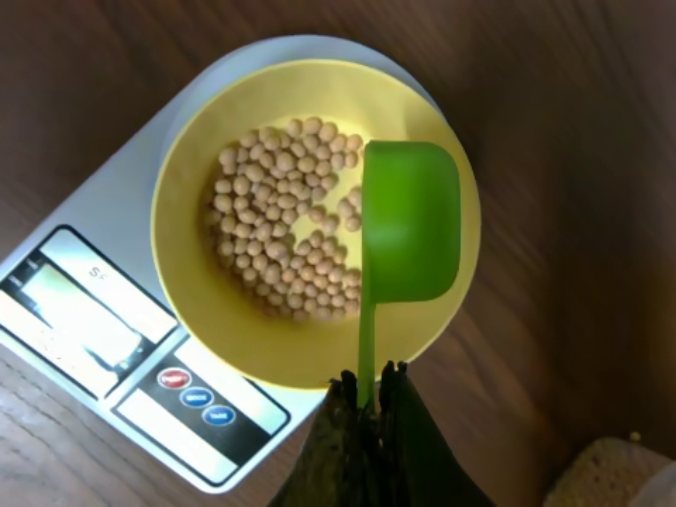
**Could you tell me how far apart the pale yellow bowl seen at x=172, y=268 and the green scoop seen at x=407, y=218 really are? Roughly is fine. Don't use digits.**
nine centimetres

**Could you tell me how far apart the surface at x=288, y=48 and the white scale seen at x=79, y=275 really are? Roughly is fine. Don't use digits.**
thirteen centimetres

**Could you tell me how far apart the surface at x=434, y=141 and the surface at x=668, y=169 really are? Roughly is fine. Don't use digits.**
twenty-two centimetres

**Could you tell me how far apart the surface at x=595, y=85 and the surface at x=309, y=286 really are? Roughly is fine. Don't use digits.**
twenty-two centimetres

